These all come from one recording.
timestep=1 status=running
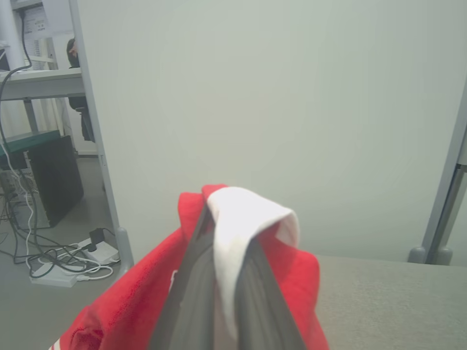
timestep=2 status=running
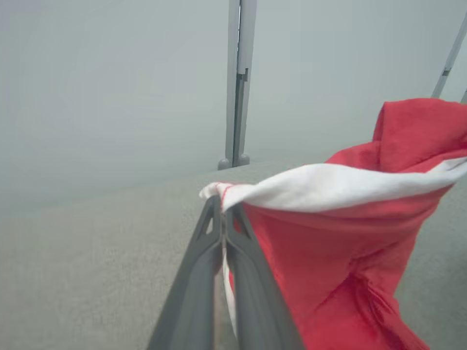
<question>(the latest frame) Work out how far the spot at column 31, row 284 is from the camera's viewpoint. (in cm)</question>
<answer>22.5 centimeters.</answer>
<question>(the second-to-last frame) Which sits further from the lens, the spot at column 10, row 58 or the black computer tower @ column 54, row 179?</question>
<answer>The black computer tower @ column 54, row 179.</answer>
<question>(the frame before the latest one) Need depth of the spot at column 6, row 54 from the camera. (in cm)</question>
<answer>79.1 centimeters.</answer>
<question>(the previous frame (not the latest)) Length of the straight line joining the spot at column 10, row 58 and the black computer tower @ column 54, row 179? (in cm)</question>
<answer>84.4 centimeters.</answer>
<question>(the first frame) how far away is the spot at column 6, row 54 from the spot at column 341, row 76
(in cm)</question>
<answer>108.4 centimeters.</answer>
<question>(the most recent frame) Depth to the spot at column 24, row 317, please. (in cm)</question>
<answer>19.6 centimeters.</answer>
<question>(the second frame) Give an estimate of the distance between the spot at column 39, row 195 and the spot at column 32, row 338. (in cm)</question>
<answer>49.6 centimeters.</answer>
